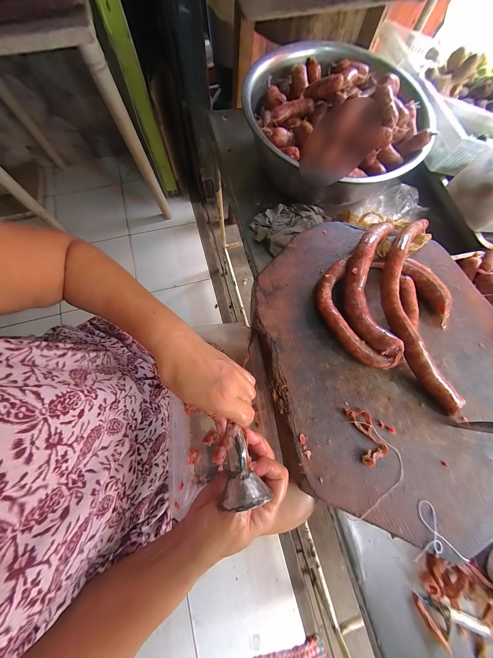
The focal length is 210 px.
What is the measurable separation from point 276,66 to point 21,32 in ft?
2.253

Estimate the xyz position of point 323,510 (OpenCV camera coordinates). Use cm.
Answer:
(36.4, 85.0, 97.3)

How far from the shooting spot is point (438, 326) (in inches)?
12.52

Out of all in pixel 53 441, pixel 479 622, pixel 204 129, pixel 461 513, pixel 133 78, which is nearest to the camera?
pixel 53 441

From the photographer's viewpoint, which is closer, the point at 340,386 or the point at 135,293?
the point at 135,293

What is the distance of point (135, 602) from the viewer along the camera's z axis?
0.196m

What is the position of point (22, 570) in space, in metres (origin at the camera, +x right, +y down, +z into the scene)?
(-0.153, 0.164, 0.141)

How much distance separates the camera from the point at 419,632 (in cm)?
29.2

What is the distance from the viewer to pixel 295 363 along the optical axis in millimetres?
292

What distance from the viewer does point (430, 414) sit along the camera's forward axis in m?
0.285

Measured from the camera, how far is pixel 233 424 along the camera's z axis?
23.4 centimetres

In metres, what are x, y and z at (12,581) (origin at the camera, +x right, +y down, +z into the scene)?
(-0.154, 0.166, 0.136)

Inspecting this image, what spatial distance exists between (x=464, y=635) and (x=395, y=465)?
29.2 cm

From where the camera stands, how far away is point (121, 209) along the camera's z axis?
4.132 ft

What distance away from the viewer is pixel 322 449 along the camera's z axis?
265 mm

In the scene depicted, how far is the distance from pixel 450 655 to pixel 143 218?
1.683m

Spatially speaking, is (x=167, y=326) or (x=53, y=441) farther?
(x=167, y=326)

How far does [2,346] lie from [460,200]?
2.538ft

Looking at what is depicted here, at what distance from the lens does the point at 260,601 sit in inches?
31.40

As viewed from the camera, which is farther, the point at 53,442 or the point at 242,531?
the point at 242,531

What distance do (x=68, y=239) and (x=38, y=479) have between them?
0.274m

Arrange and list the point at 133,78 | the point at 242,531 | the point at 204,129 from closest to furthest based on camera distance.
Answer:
the point at 242,531 → the point at 133,78 → the point at 204,129

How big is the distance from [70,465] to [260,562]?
3.607 feet
